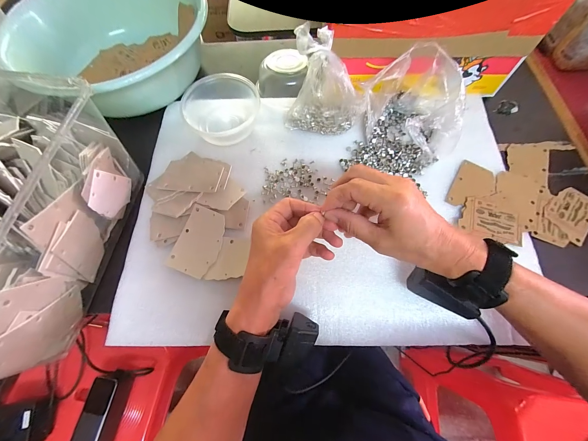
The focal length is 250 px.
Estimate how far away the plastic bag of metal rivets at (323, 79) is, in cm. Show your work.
Edges: (326, 25), (316, 133)
Actual span ~ 15.1 cm
Span in the image = sqrt((326 - 316)**2 + (133 - 25)**2) = 108 px
Depth = focal length * actual span / span in the image = 250 * 15.1 / 108 = 35.0 cm
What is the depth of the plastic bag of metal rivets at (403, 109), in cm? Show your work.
Edges: (414, 44), (414, 176)
Actual span ~ 17.7 cm
Span in the image = 176 - 44 = 132 px
Depth = focal length * actual span / span in the image = 250 * 17.7 / 132 = 33.5 cm
